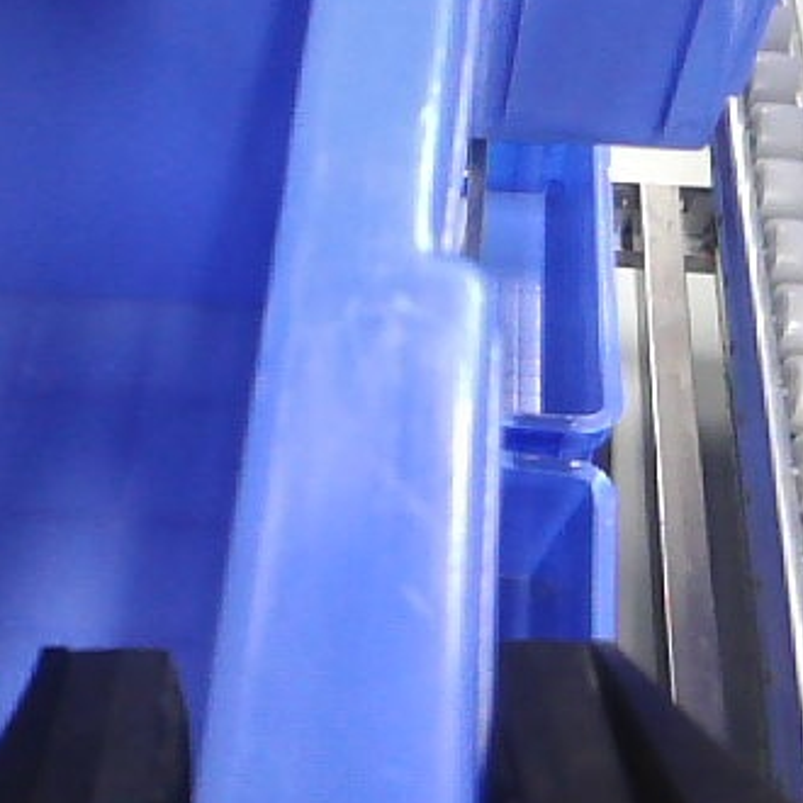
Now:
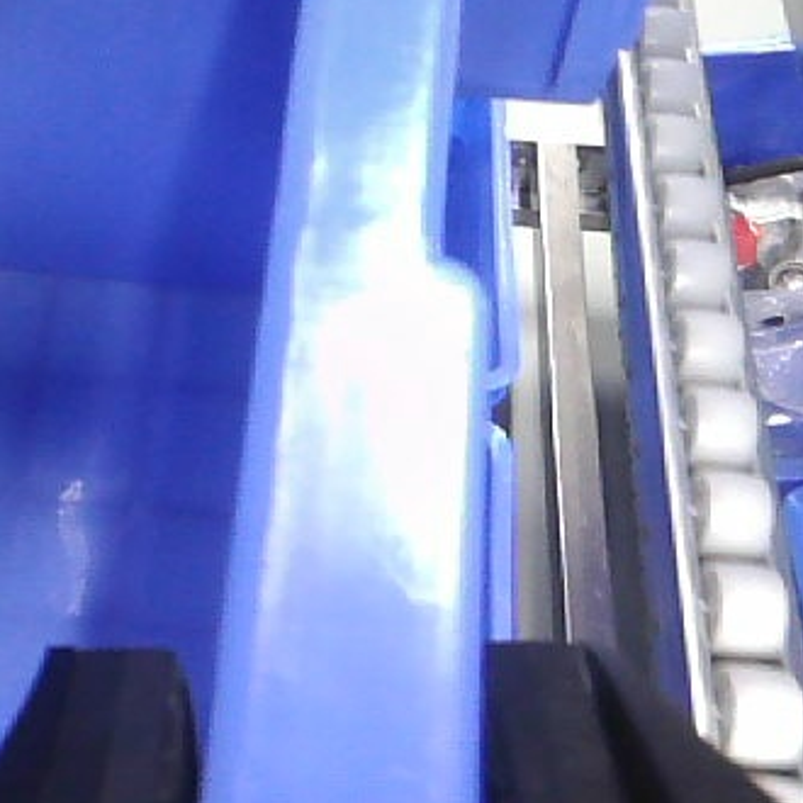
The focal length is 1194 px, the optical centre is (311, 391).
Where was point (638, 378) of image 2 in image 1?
[749, 424]
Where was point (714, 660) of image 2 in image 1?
out of view
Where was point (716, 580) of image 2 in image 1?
out of view
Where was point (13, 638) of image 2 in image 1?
hidden
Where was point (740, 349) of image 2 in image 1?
out of view
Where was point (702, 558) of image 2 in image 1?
out of view
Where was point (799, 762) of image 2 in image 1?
out of view
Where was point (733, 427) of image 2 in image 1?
out of view
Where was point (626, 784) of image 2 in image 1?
on the gripper
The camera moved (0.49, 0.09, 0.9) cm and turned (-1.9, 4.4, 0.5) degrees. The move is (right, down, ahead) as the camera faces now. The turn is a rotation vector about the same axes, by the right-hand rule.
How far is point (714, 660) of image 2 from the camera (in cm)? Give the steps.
In image 1: out of view, so can't triangulate
Depth by eye ≈ 39.9 cm
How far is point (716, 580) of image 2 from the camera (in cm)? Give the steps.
In image 1: out of view, so can't triangulate
Depth by eye ≈ 40.6 cm
